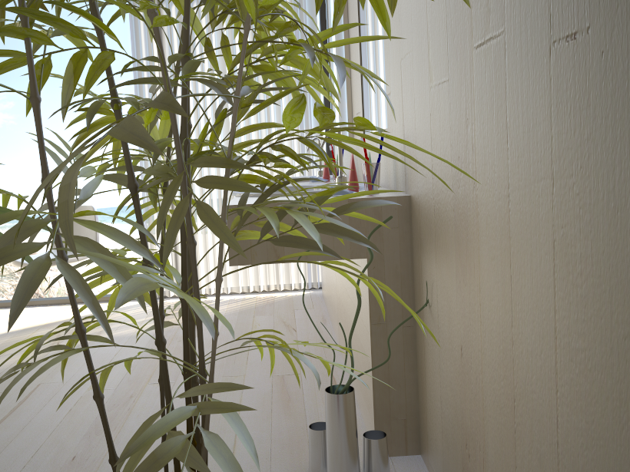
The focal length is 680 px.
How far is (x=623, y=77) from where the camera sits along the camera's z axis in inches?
28.9

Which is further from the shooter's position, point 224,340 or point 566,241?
point 224,340

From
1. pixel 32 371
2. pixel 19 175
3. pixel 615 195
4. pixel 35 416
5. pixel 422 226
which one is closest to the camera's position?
pixel 615 195

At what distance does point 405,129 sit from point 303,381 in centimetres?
123

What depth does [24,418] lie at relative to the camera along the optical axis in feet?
8.16

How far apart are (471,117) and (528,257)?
368mm

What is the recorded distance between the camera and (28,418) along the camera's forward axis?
2485 millimetres

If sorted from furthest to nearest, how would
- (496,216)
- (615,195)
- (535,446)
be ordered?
(496,216) → (535,446) → (615,195)

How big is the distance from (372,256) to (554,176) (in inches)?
31.2

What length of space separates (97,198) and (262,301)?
11.0 metres

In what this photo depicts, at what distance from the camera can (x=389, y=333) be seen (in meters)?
2.00

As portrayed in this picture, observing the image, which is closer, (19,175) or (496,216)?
(496,216)

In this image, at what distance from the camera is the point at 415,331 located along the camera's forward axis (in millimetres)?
2004

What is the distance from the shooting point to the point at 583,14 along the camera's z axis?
817mm

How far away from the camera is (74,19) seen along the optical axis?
45.6 ft

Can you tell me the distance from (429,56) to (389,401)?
1.00 meters

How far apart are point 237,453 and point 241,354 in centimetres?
108

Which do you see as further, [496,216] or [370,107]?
[370,107]

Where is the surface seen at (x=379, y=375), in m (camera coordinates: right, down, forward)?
(0.19, 0.41, 2.01)

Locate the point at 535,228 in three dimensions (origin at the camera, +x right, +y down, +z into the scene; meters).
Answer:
(0.33, -0.01, 1.01)

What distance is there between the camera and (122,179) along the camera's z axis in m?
0.92

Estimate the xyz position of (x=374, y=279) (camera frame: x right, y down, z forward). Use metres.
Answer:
(0.08, 0.06, 0.87)

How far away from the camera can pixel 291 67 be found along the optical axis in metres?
4.36
